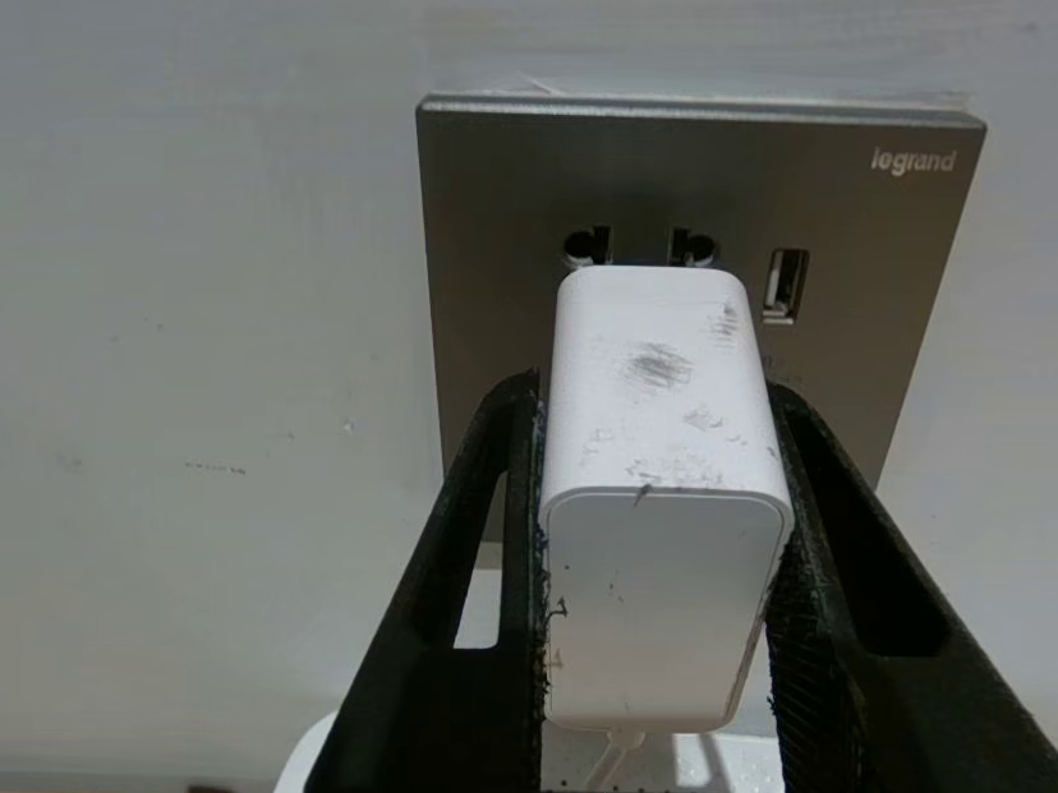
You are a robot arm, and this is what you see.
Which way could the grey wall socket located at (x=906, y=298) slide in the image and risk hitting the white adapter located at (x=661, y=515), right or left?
left
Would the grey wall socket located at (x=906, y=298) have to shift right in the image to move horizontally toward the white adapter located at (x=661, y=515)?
no
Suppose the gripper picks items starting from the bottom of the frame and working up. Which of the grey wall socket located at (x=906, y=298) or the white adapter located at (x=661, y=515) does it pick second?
the grey wall socket
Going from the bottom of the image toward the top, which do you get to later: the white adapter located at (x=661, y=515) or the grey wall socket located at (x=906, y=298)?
the grey wall socket
